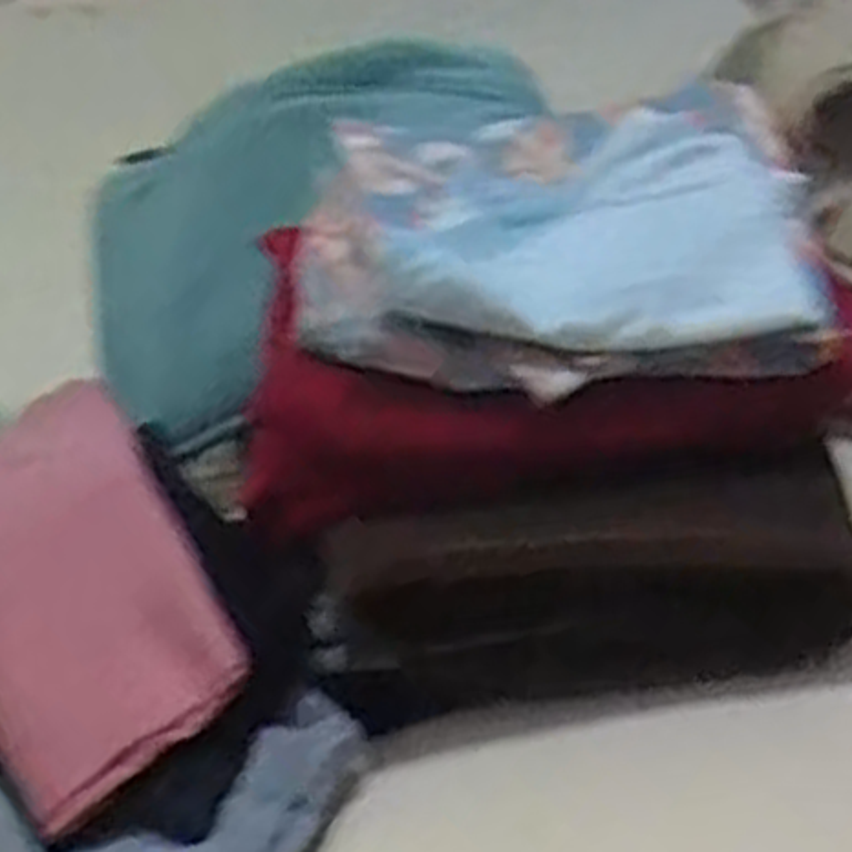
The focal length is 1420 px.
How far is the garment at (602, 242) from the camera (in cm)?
65.4
